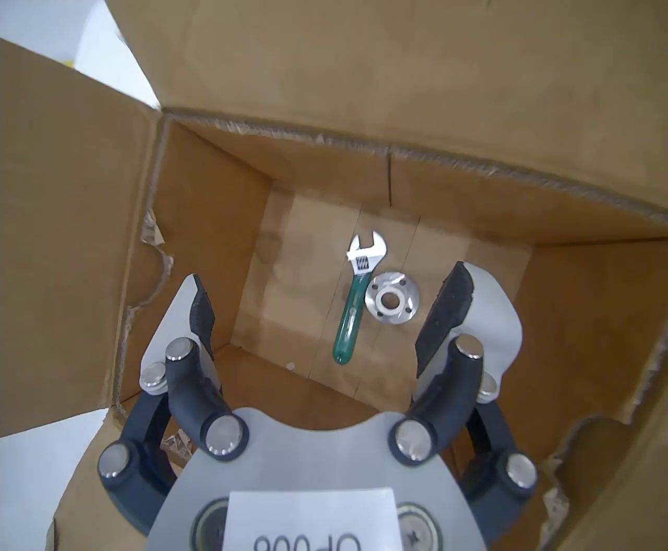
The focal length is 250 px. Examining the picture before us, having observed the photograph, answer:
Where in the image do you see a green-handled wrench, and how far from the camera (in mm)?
(356, 307), 275 mm

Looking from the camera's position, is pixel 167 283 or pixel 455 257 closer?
pixel 167 283

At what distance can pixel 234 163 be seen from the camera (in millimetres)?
229

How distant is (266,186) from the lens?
28.9 centimetres

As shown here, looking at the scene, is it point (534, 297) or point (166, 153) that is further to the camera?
point (534, 297)

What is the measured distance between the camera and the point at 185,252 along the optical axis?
21.2 centimetres

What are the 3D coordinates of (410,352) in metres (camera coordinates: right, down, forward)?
(0.089, 0.091, 0.270)

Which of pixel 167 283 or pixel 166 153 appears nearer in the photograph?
pixel 166 153

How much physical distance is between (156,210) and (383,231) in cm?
20.4

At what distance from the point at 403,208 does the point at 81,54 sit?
1.567 ft

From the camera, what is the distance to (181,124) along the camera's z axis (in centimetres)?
16.6

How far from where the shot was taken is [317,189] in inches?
10.95

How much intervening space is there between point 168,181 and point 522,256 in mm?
313

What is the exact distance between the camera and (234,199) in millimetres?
246

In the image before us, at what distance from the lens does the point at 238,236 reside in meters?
0.273

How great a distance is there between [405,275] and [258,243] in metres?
0.179

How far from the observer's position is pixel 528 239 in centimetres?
21.9

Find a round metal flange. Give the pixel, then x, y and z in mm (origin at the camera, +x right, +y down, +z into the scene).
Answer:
[389, 298], at (64, 31, 265)

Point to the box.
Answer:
[470, 104]

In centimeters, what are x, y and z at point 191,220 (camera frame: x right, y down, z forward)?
(-11.3, -4.0, 20.7)
